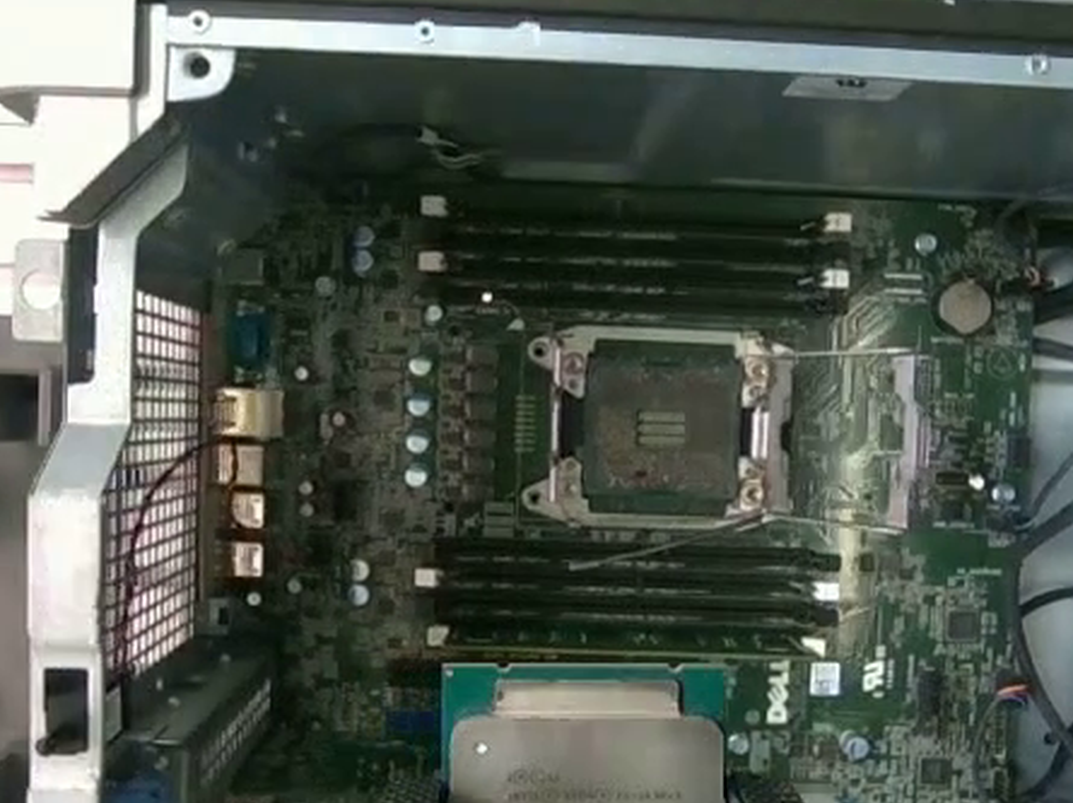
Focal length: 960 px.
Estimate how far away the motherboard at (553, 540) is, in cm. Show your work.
Real span ~ 29.9 cm
Opposite edges: (222, 526), (998, 561)
Span in pixels = sqrt((998 - 222)**2 + (561 - 526)**2) = 777 px
Depth = focal length * real span / span in pixels = 960 * 29.9 / 777 = 36.9 cm
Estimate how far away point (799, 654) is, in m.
0.367
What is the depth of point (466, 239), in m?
0.362
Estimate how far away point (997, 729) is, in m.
0.377
